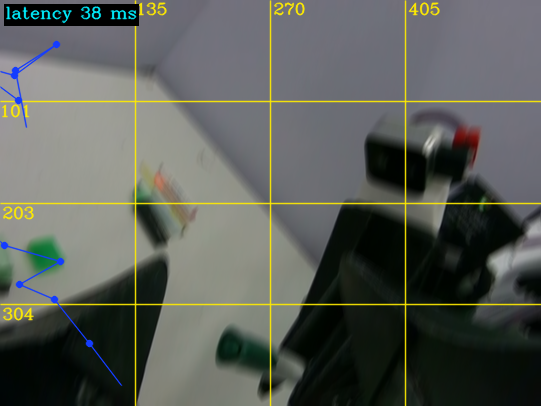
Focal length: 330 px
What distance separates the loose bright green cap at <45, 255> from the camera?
about 34.0 centimetres
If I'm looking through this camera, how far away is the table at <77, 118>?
about 52.2 centimetres
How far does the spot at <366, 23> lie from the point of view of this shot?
about 71.2 centimetres
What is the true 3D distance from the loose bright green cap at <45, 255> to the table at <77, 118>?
about 27.4 centimetres
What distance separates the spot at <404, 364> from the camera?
about 7.9 centimetres
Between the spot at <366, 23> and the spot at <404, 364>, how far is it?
about 78.6 centimetres
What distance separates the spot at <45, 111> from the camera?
about 48.0 centimetres
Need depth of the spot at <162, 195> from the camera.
about 55.4 centimetres
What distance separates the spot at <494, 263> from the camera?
about 35.0 centimetres
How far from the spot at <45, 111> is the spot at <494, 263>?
about 62.2 centimetres
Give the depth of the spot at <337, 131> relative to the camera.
about 78.6 centimetres
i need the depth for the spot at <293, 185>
about 85.1 centimetres
